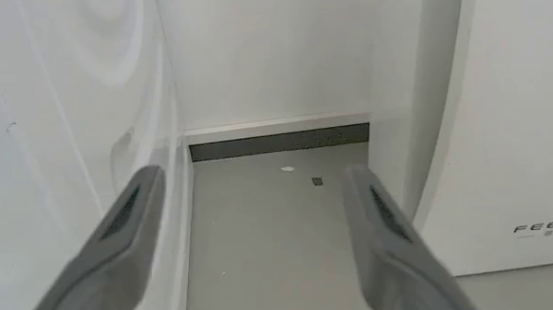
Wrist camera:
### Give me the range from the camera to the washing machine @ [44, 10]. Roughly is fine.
0.27 m.

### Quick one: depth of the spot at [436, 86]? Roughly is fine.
0.47 m.

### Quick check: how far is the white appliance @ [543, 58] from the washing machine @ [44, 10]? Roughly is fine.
0.40 m.

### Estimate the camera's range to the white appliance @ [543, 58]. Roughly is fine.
0.41 m.

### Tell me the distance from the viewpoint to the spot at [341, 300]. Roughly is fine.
0.62 m.

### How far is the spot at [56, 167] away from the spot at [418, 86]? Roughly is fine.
0.36 m.

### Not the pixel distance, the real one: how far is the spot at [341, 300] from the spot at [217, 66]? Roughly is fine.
0.42 m.

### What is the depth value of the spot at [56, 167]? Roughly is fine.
0.26 m.

